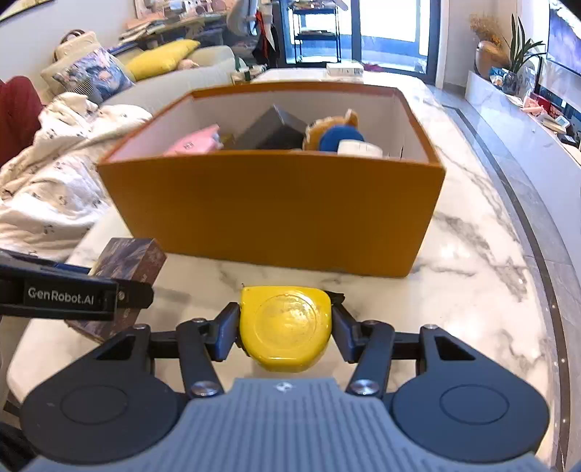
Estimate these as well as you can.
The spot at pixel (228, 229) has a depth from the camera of 9.2 inches.
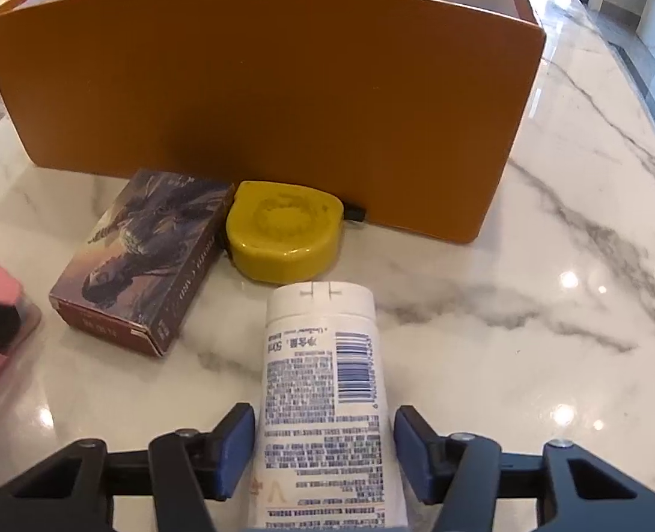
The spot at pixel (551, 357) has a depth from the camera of 7.3 inches.
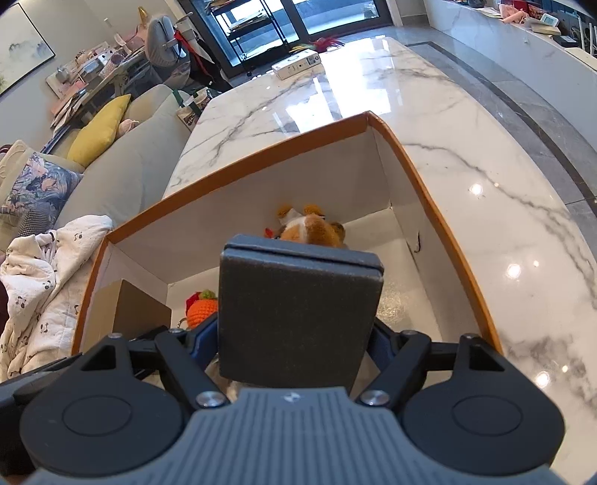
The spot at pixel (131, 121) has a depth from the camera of 44.7 inches.
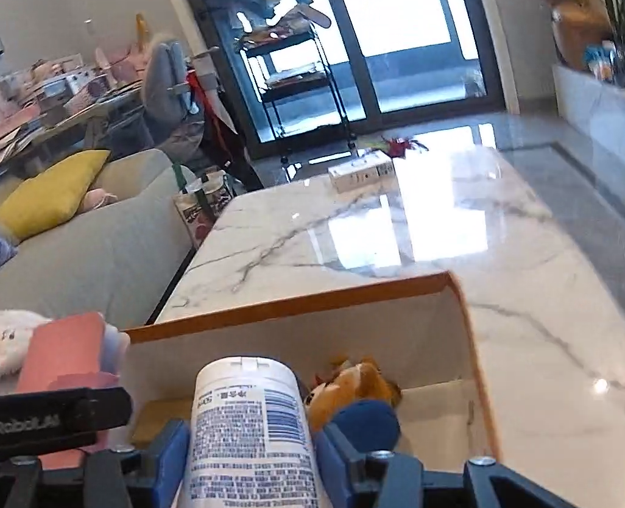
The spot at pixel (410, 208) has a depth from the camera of 28.5 inches.
